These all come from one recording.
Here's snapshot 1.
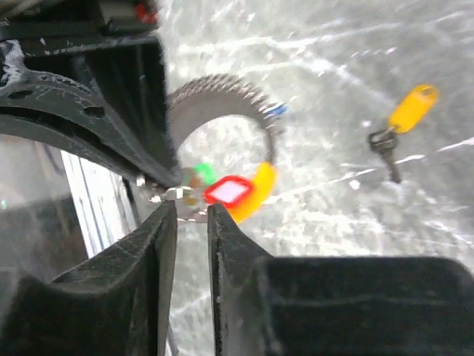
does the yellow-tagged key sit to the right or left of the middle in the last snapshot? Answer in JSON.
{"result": "right"}
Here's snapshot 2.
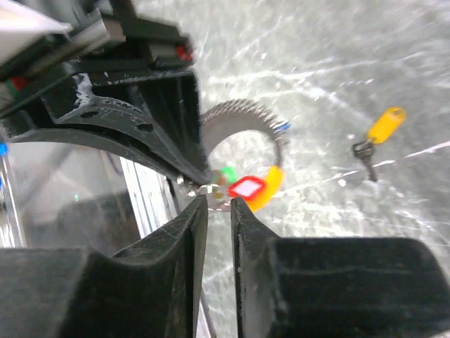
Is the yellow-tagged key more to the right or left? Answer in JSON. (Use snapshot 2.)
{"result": "right"}
